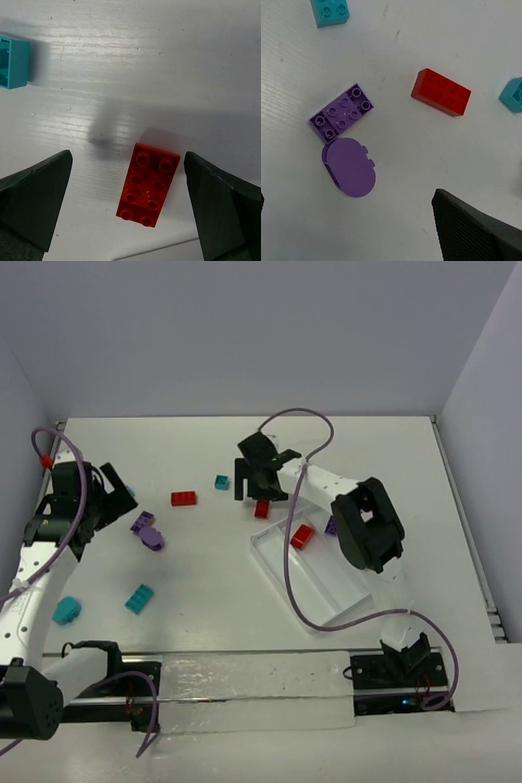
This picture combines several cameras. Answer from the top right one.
For the fingertips to be even with the red brick at pixel (441, 91), the arm must advance 7.5 in.
For the fingertips to be even with the teal square brick at pixel (330, 5), the arm must advance 8.7 in.
For the fingertips to be even with the rounded purple brick at pixel (350, 167), the arm must advance 4.0 in.
For the fingertips to be even with the purple studded brick at pixel (341, 113), the arm must advance 5.8 in.
Aligning the TCP with the teal square brick at pixel (330, 5) requires a shift to the left.
